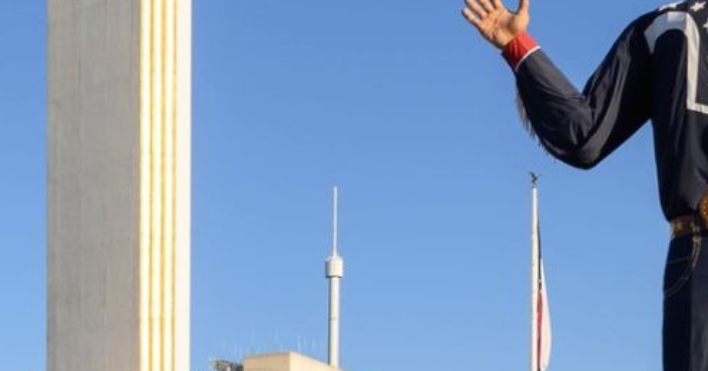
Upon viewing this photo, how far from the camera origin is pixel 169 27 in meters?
54.0

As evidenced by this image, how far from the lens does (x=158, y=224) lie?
53.5m

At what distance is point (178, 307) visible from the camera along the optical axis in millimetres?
53688

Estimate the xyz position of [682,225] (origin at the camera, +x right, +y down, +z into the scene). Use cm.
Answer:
(276, 34, 1601)

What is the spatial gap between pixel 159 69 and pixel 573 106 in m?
38.2

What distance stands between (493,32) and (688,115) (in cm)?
184

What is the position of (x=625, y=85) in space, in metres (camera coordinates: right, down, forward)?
(2.38, -0.88, 16.73)

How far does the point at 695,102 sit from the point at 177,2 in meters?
39.3

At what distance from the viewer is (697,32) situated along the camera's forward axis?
16.3 metres

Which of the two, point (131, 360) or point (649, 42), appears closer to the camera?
point (649, 42)

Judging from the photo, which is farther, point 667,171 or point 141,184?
point 141,184

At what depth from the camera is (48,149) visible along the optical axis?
185ft

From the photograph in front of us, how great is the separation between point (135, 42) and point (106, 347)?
27.9 ft

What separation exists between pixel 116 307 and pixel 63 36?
815 centimetres

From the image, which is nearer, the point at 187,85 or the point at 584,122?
the point at 584,122

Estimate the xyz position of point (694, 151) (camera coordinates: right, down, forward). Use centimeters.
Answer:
(286, -29, 1601)

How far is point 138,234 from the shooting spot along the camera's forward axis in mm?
53325

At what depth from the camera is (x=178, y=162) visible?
54.0m

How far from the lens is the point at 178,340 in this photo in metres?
53.7

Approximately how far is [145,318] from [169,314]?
71 cm

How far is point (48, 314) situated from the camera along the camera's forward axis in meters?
55.8
